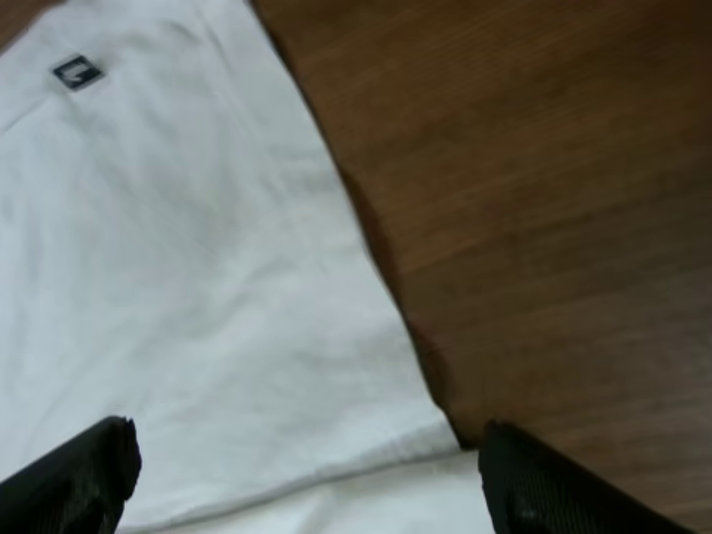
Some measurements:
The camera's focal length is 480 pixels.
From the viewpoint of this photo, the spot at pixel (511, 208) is 18.7 centimeters away.
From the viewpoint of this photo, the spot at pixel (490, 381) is 20.0 centimeters away.
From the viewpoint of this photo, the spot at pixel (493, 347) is 19.7 centimeters away.
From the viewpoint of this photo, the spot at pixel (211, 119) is 19.8 centimeters away.
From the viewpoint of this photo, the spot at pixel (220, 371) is 21.9 centimeters away.
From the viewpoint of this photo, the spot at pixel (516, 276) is 19.1 centimeters away.
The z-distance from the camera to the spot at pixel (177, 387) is 22.4 centimeters.
